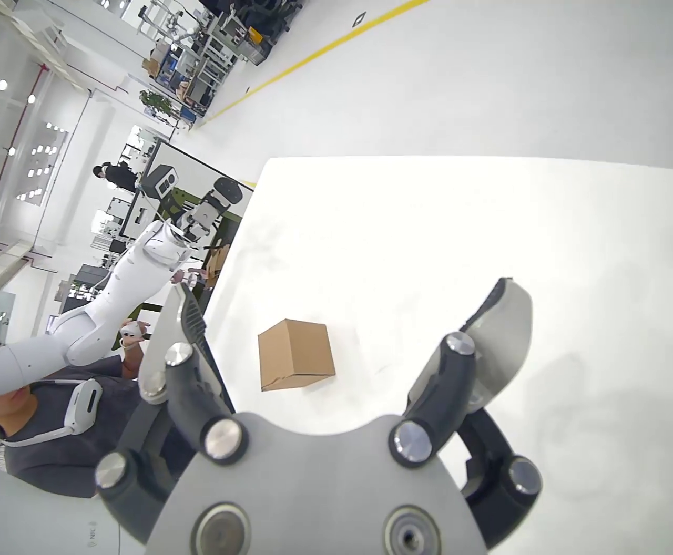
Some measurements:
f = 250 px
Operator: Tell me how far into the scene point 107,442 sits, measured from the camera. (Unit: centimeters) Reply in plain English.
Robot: The camera is 72.4cm from point 107,442.
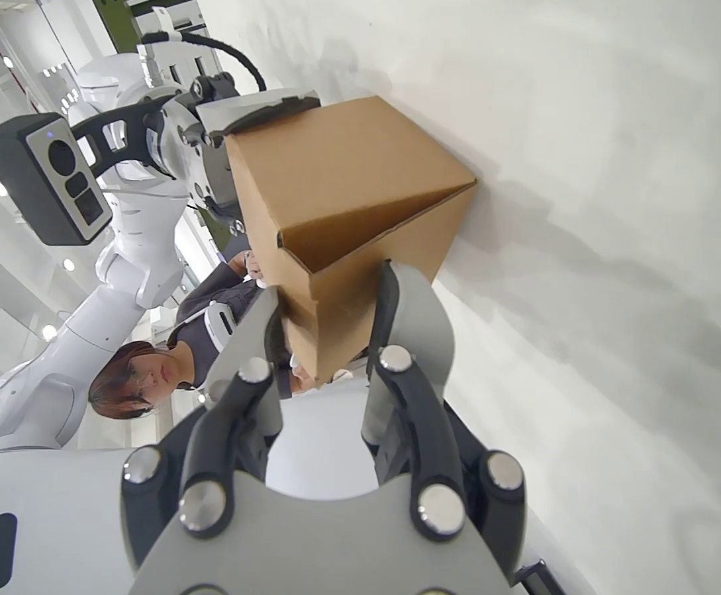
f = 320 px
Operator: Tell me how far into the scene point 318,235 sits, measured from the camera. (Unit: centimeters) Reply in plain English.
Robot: The camera is 10.8cm from point 318,235.
